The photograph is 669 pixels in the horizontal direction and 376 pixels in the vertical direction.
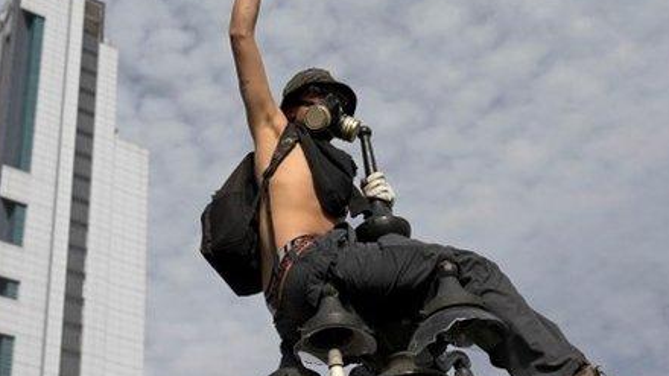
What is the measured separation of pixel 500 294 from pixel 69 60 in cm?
7032

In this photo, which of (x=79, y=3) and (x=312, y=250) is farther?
(x=79, y=3)

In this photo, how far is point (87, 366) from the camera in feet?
208

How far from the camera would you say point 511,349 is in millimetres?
4515

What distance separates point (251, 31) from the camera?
5.75 metres

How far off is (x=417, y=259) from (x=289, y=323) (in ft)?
2.20

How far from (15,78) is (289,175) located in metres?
68.6

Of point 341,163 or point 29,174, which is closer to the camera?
point 341,163

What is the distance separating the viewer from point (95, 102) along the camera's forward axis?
237 feet

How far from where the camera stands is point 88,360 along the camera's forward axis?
209 feet

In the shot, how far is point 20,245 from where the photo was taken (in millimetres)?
63994

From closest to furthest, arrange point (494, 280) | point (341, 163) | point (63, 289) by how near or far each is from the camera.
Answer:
point (494, 280) < point (341, 163) < point (63, 289)

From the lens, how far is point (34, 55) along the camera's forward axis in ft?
233

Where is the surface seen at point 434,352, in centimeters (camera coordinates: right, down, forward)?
(45, 74, 472)

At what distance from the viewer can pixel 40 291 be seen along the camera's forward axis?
63.1 meters

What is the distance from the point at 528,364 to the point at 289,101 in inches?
88.2

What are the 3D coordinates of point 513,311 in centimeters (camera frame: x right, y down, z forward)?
(78, 54, 456)

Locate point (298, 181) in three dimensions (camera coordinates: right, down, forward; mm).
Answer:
(-187, -32, 5464)

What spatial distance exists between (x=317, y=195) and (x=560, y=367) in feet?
5.53

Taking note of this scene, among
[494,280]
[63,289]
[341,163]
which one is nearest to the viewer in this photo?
[494,280]

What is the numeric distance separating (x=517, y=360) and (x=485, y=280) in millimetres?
437

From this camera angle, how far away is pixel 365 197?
18.2 feet

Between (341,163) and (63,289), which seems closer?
(341,163)
